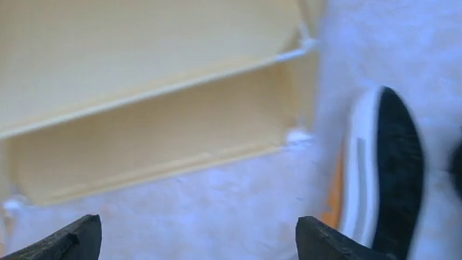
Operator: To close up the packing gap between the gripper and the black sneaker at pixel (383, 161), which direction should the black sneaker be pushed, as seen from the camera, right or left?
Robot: left
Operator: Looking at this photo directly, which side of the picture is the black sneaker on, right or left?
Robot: right
